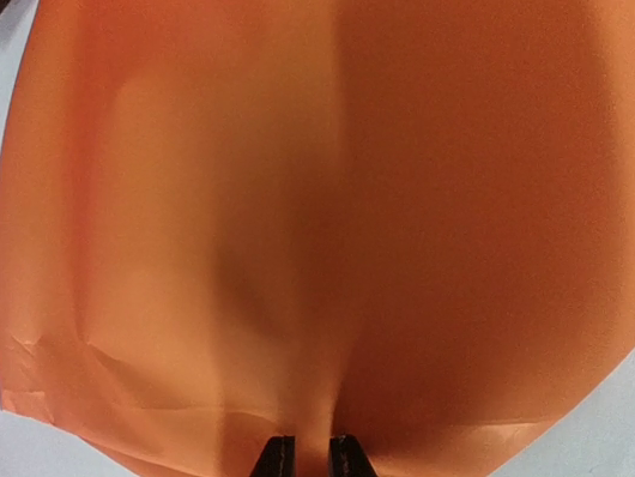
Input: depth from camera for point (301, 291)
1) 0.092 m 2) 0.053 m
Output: 1
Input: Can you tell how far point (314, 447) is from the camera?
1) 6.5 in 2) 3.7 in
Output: 2
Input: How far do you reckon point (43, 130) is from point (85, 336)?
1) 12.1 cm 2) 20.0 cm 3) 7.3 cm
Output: 3
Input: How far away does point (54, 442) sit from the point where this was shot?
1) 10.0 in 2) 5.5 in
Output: 2
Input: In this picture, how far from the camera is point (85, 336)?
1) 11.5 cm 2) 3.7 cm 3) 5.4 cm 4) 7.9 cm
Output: 1
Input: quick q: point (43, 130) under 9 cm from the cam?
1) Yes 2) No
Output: 2
